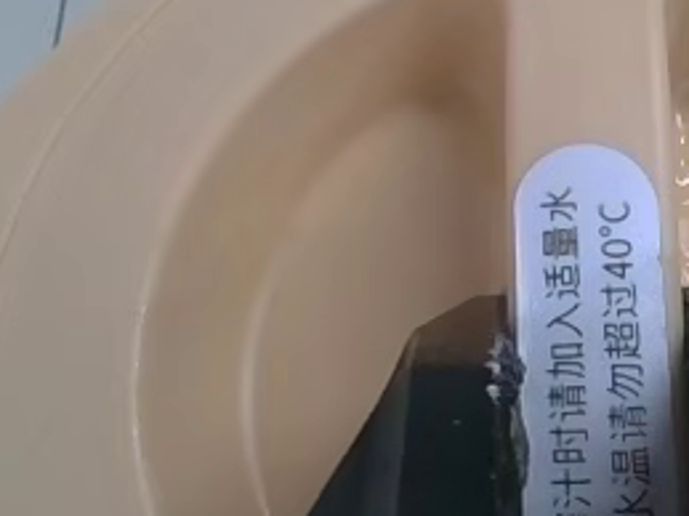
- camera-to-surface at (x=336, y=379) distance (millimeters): 115
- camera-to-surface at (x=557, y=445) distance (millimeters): 87
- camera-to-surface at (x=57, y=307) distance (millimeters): 107
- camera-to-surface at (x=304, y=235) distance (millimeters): 121
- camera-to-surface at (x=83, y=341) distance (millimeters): 105
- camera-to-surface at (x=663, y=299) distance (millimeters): 90
